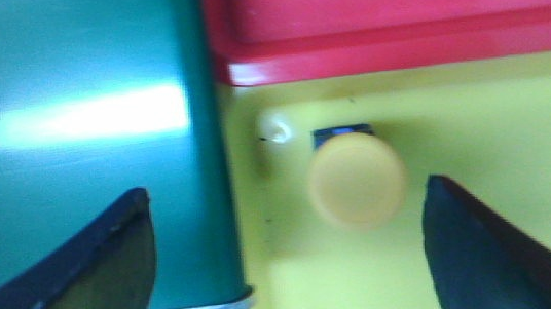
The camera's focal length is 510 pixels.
Along the approach axis only, how far from the fingertips to the yellow tray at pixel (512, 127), in centimeters?
Roughly 14 cm.
How far do I need to slide sideways to line up with the yellow tray, in centimeters?
Right by 11 cm.
Is the round yellow button less than 4.4 cm from where the fingers end?
No.
